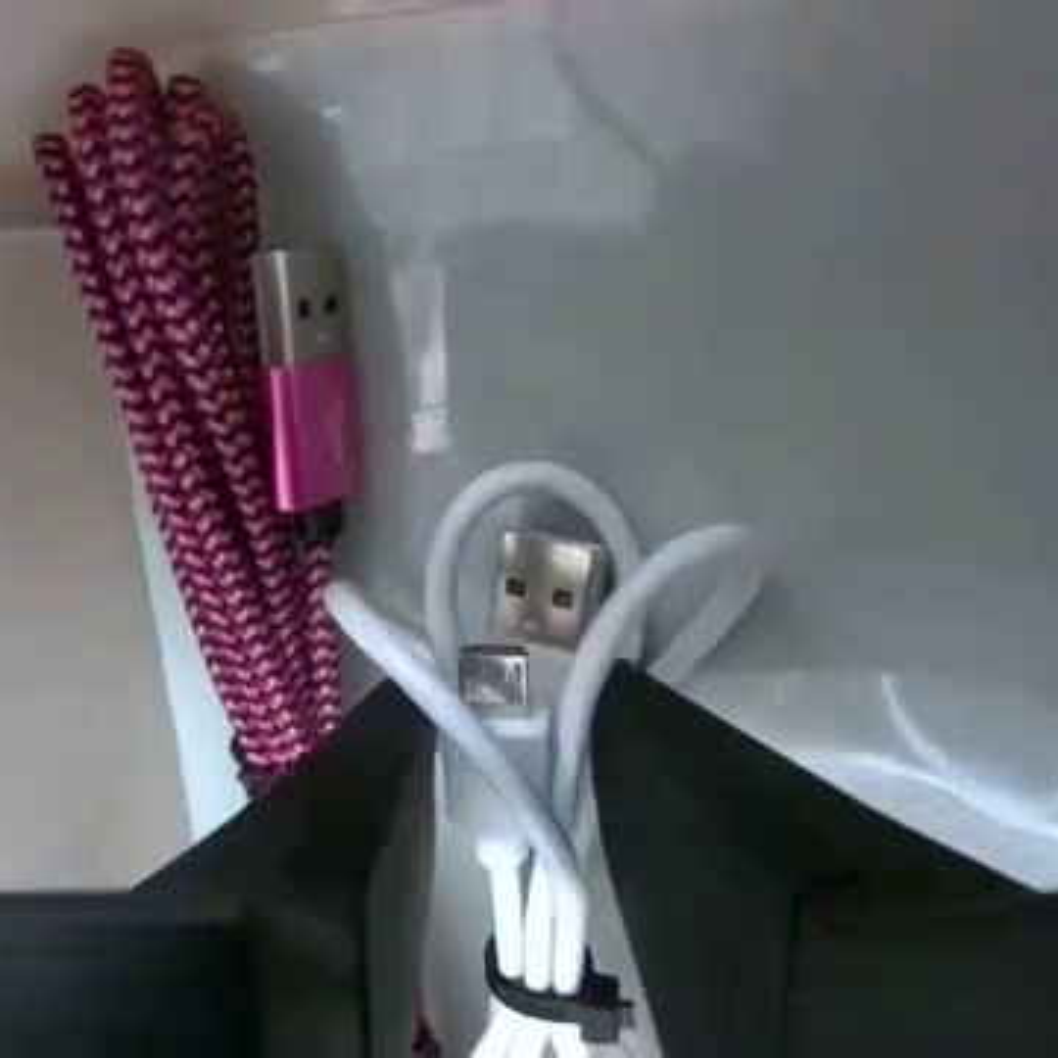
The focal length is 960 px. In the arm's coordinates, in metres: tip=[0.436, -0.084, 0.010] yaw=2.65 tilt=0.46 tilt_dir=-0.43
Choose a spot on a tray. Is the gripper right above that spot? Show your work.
Tray: at (883, 354)
Where the gripper would land: (530, 676)
Error right in the picture ≈ 0.033 m
Error up in the picture ≈ 0.040 m
Picture right, in the arm's axes = (cos(yaw), sin(yaw)) = (cos(2.65), sin(2.65)) = (-0.882, 0.472)
Picture up, in the arm's axes = (-sin(yaw), cos(yaw)) = (-0.472, -0.882)
Move = error right · picture right + error up · picture up = 0.033 · (-0.882, 0.472) + 0.040 · (-0.472, -0.882) = (-0.048, -0.020) m
Goal = tip + move = (0.436, -0.084) + (-0.048, -0.020) = (0.388, -0.104) m
Distance to move = √((-0.048)² + (-0.020)²) = 0.052 m
Lined up (within 0.02 m)? 0.052 ≥ 0.02, so no
